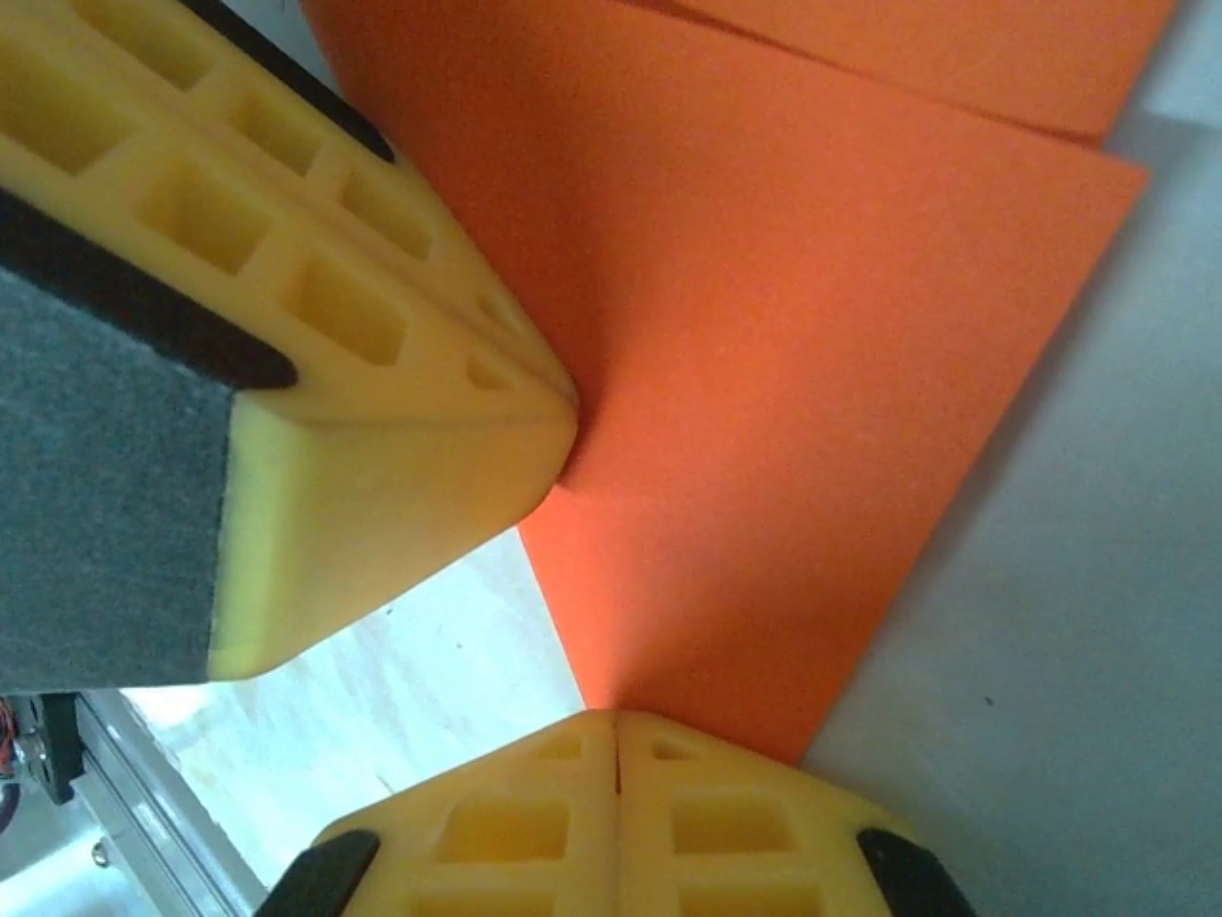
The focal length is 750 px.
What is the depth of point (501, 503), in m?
0.08
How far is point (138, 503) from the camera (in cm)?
5.3
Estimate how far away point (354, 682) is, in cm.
13.5
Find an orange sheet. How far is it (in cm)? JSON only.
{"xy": [799, 272], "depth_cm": 6.4}
